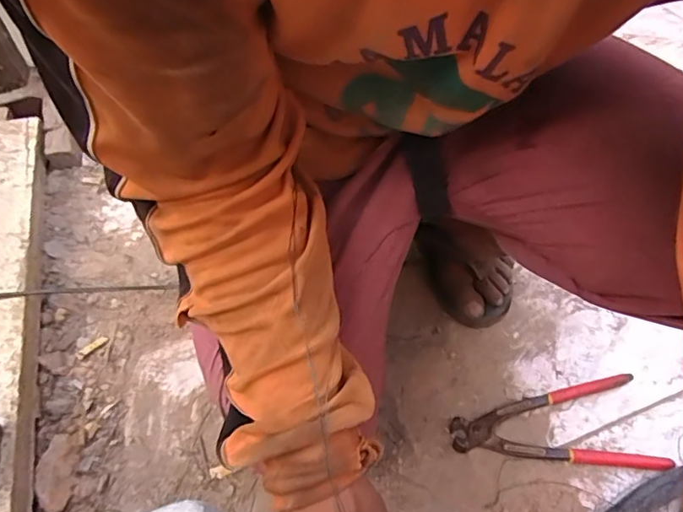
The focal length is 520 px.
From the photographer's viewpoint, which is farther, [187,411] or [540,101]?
[187,411]

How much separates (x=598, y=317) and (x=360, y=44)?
49.9cm

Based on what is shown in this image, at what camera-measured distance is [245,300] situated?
1.069ft

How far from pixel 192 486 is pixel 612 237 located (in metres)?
0.45

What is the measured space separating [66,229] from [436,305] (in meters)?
0.52

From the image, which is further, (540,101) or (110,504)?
(110,504)

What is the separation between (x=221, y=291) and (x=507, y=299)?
16.03 inches

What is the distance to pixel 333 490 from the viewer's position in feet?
1.00

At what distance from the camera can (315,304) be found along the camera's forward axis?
0.34m

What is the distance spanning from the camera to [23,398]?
0.55m

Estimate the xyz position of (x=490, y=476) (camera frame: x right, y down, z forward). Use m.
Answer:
(0.149, 0.219, 0.507)

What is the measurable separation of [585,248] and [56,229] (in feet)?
2.28

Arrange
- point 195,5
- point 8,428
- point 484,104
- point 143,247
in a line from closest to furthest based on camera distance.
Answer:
point 195,5 < point 484,104 < point 8,428 < point 143,247

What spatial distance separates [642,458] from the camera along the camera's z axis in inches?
19.88

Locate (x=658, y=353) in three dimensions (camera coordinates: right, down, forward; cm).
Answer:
(37.1, 11.4, 57.9)

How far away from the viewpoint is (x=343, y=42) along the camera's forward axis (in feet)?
0.88

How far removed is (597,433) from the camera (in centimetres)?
52.7

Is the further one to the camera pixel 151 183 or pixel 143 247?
pixel 143 247

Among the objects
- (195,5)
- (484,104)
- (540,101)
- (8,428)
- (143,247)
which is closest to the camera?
(195,5)

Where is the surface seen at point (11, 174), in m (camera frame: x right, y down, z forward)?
(-0.457, -0.115, 0.760)

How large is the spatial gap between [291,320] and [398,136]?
0.541ft

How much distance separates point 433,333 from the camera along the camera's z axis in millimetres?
613

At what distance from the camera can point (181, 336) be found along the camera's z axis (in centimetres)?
63.8
